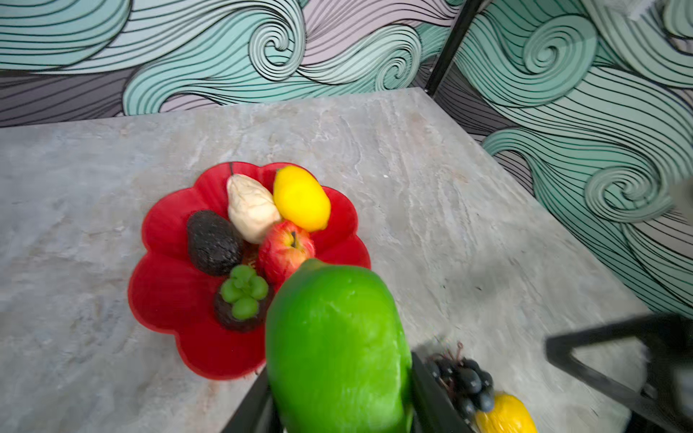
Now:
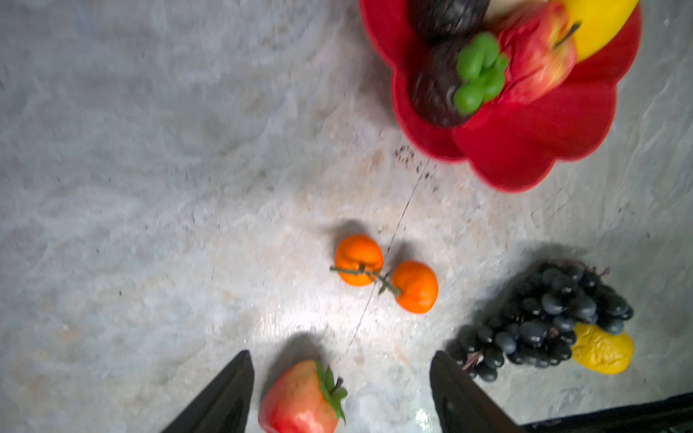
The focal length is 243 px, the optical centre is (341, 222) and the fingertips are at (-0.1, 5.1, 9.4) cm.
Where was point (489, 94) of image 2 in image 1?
[259, 294]
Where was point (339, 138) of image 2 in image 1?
[165, 397]
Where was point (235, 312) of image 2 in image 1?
out of view
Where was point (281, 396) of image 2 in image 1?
out of view
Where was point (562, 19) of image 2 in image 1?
[288, 230]
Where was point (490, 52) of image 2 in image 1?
[238, 277]
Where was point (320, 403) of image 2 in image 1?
out of view
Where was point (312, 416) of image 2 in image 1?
out of view
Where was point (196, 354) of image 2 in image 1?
out of view
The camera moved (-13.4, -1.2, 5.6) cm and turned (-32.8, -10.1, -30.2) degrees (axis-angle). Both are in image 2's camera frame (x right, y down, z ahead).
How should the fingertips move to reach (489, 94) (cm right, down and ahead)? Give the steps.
Same point in image 1: (259, 294)
Lens distortion: small
With the camera's turn undone = (259, 294) rotated by (32.8, 10.1, 30.2) degrees = (314, 117)
Disparity in x = 314 - 489 = -175 px
Pixels from centre = 314 - 341 = -27 px
Depth = (focal length * move right - pixels from centre * move ahead) / disparity = (243 * (-13.4) - (-27) * 5.6) / (-175) = (-3256.2 - (-151.2)) / (-175) = -3105 / (-175) = 17.7 cm
Right of the camera: about 10.8 cm
Down from the camera: about -8.8 cm
From the fingertips = (right, down, depth) - fingertips = (10.8, -8.8, 17.7) - (-0.1, 5.1, 9.4) = (10.9, -13.9, 8.3) cm
Would the fingertips close on that exact spot? no
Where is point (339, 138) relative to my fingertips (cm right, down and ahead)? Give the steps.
Same point in image 1: (165, 397)
Lens distortion: small
With the camera's turn undone = (165, 397) rotated by (32.8, 10.1, 30.2) degrees = (219, 157)
Disparity in x = 219 - 339 = -120 px
Pixels from centre = 219 - 341 = -122 px
Depth = (focal length * move right - pixels from centre * move ahead) / disparity = (243 * (-13.4) - (-122) * 5.6) / (-120) = (-3256.2 - (-683.2)) / (-120) = -2573 / (-120) = 21.4 cm
Right of the camera: about -0.2 cm
Down from the camera: about -7.0 cm
From the fingertips = (right, down, depth) - fingertips = (-0.2, -7.0, 21.4) - (-0.1, 5.1, 9.4) = (-0.1, -12.1, 12.0) cm
Would the fingertips close on that exact spot? no
